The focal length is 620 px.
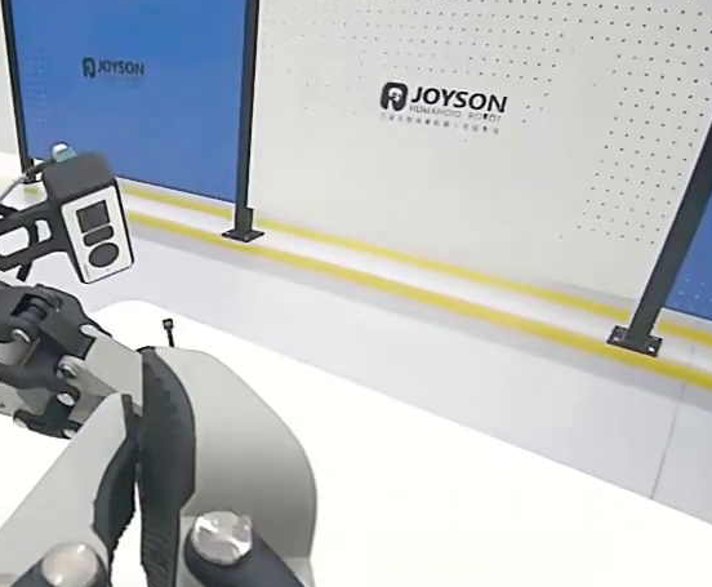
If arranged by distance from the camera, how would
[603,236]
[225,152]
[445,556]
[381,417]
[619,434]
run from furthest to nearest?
[225,152]
[603,236]
[619,434]
[381,417]
[445,556]

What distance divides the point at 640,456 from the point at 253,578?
5.856 feet

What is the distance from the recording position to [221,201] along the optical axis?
2.447 meters

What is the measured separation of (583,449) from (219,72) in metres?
1.624

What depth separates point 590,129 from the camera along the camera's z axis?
1871 millimetres

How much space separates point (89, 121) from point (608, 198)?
186.2cm

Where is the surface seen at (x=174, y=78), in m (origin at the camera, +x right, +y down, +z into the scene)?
(-0.653, -0.776, 2.282)

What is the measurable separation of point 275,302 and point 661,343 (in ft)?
3.544

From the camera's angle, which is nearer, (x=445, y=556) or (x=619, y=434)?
(x=445, y=556)

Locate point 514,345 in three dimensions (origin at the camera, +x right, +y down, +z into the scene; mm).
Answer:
(447, 175, 2043)

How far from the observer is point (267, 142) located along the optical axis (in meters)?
2.247

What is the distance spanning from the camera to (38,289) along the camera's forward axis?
0.243 meters

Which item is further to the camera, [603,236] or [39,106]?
[39,106]

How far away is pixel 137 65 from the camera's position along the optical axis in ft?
7.548

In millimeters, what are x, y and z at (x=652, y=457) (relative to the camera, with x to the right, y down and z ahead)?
(688, 406, 1698)

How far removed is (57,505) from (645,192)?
196.1 cm

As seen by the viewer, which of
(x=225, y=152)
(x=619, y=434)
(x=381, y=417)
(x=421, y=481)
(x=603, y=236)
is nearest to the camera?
(x=421, y=481)

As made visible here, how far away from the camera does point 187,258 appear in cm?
229.4

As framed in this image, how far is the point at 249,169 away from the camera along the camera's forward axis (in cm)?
231.3

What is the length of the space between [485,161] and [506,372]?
1.984 ft

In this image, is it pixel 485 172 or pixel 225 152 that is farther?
pixel 225 152

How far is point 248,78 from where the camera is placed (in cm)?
218.5

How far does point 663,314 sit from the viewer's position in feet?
6.614
